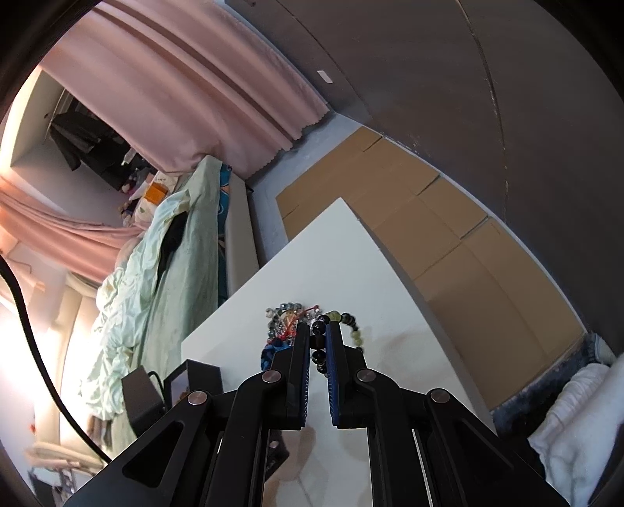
Estimate depth: the spot at 226,274. Answer in mm.
807 millimetres
need distance the spot at 147,425 to the spot at 154,243
Answer in mm.
878 millimetres
How far away from the viewer does the spot at 154,243 sit (mm)?
776 millimetres
From the camera's point of view, how much farther is the spot at 355,86 than the spot at 422,85 (mm)?
365 millimetres
What's the difference between how far the spot at 374,184 is and how far the spot at 147,425 is from the camera (mm)?
844 millimetres
